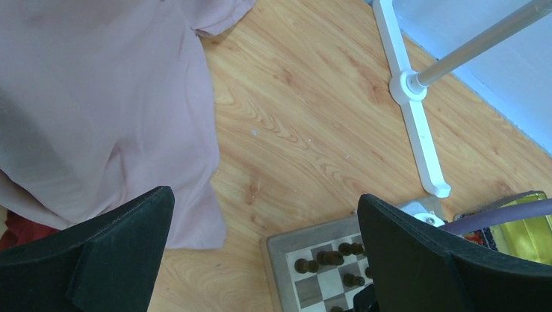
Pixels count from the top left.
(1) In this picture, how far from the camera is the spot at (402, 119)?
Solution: 54.3 cm
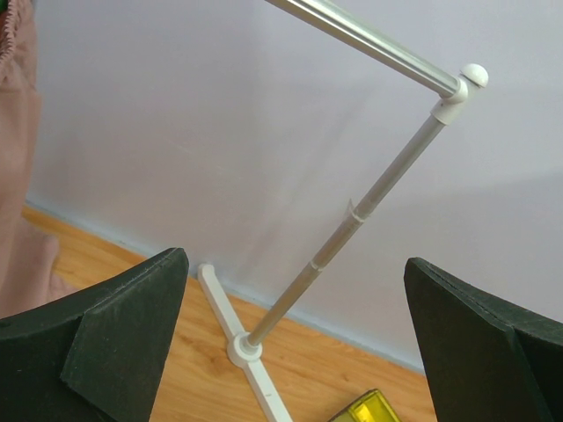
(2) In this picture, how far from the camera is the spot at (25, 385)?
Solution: 6.5 cm
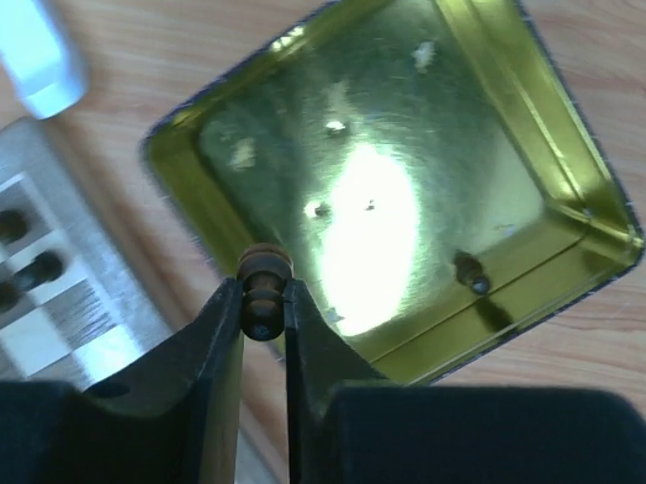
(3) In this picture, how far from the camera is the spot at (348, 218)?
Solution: 28.6 cm
